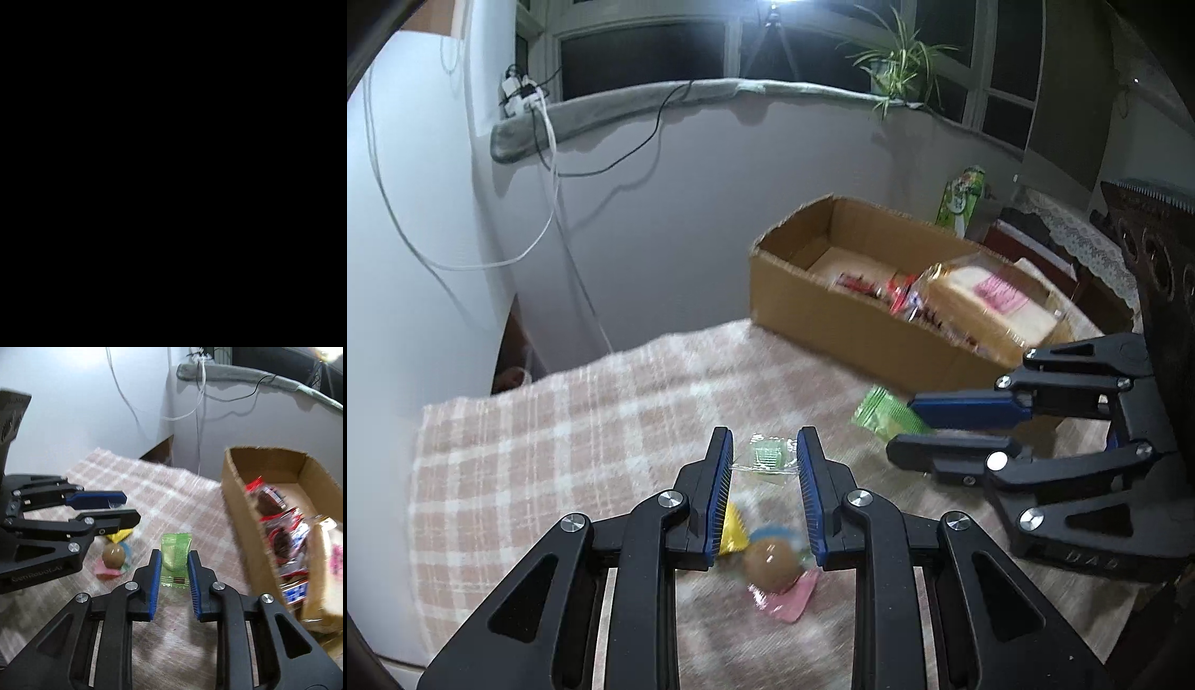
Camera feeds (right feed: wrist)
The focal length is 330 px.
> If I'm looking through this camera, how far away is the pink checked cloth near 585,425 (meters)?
It's about 0.179 m away.
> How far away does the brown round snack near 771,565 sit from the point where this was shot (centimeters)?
I'd estimate 12.2 cm.
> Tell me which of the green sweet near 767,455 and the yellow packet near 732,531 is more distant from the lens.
The yellow packet, I'd say.
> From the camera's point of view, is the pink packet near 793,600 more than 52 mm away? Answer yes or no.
Yes.
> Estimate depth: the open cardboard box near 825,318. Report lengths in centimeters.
Around 20.7 cm.
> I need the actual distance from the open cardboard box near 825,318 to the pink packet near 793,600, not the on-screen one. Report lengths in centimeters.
The distance is about 16.4 cm.
